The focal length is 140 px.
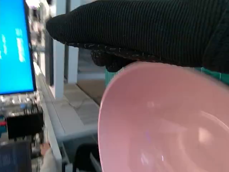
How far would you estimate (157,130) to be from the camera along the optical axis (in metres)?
0.17

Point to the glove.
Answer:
(143, 32)

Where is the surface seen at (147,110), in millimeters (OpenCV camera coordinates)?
(37, 27, 162)

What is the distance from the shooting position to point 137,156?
17.5cm

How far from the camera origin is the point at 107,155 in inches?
6.63

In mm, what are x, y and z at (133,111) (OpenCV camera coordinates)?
(21, 29, 163)

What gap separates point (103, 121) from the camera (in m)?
0.16

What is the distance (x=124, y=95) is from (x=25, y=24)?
66.8cm

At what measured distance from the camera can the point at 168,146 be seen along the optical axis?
174 millimetres

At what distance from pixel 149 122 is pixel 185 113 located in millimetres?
43

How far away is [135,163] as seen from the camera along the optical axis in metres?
0.17

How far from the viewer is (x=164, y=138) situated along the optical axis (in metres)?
0.17

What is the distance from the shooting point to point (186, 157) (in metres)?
0.16

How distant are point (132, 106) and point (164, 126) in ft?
0.15

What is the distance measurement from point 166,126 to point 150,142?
0.096 feet
